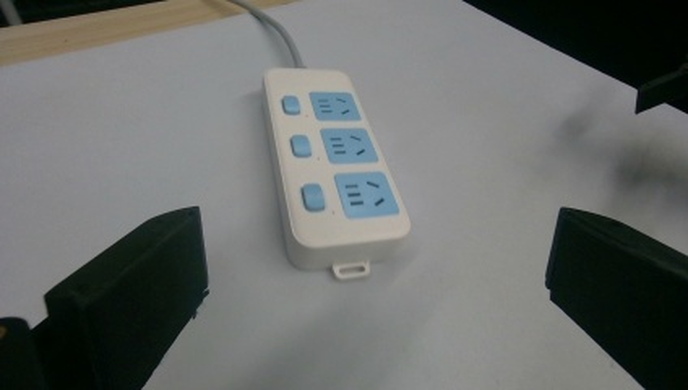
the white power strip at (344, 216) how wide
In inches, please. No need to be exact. Maybe 3 inches.
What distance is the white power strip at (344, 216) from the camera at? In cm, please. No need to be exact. Close to 20 centimeters.
